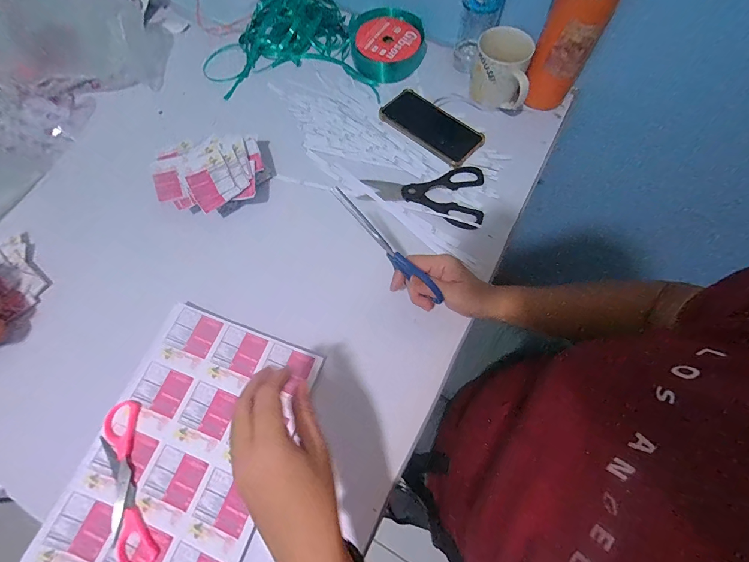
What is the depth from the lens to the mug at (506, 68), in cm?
54.0
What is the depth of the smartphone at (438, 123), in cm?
55.3
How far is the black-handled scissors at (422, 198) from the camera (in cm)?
51.1
